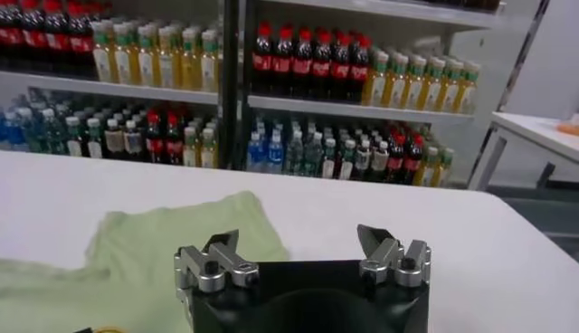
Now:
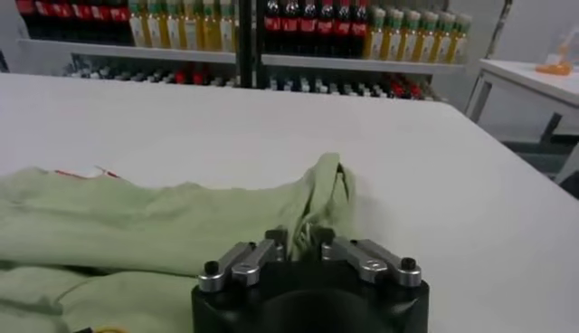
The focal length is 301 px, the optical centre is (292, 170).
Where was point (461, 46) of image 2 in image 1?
[469, 95]
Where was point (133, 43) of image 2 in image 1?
[97, 78]
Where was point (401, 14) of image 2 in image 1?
[405, 58]
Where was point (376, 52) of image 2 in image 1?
[378, 97]
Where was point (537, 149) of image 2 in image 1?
[534, 195]
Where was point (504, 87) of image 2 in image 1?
[522, 145]
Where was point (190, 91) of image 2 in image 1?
[141, 177]
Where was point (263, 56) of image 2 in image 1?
[250, 97]
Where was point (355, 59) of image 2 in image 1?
[354, 104]
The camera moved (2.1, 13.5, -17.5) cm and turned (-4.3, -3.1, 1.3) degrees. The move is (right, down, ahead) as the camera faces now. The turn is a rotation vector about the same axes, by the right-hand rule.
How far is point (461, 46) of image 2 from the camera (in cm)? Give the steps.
Same point in image 1: (469, 95)
Lens distortion: small
Without the rotation = (469, 95) rotated by (4.3, 3.1, -1.3) degrees = (494, 63)
Parallax in x = 494 - 461 = 33 px
Pixels from centre = 494 - 292 = 202 px
Depth = (focal length * move right - pixels from centre * move ahead) / parallax = (301 * 2.1 - 202 * (-17.5)) / 33 = (632.1 - (-3535)) / 33 = 4167.1 / 33 = 126.3 cm
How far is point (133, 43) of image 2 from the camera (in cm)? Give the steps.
Same point in image 1: (97, 78)
Lens distortion: small
Without the rotation = (97, 78) rotated by (4.3, 3.1, -1.3) degrees = (113, 61)
Parallax in x = 113 - 133 = -20 px
Pixels from centre = 113 - 292 = -179 px
Depth = (focal length * move right - pixels from centre * move ahead) / parallax = (301 * 2.1 - (-179) * (-17.5)) / (-20) = (632.1 - 3132.5) / (-20) = -2500.4 / (-20) = 125.0 cm
